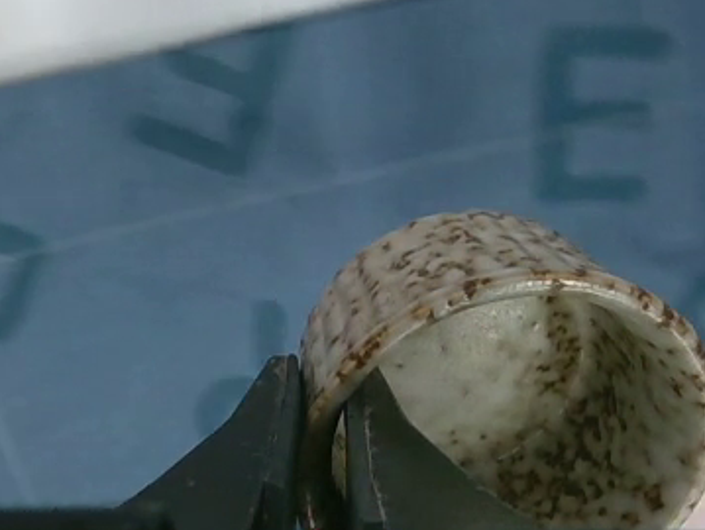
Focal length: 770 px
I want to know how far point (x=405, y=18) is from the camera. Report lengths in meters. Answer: 0.239 meters
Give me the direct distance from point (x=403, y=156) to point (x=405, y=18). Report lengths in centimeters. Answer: 4.2 centimeters
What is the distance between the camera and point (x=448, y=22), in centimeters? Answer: 24.1 centimeters
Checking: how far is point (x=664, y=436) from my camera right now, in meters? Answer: 0.135 meters
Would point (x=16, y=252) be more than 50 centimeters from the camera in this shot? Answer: no
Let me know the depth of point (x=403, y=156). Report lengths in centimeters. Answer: 25.1 centimeters
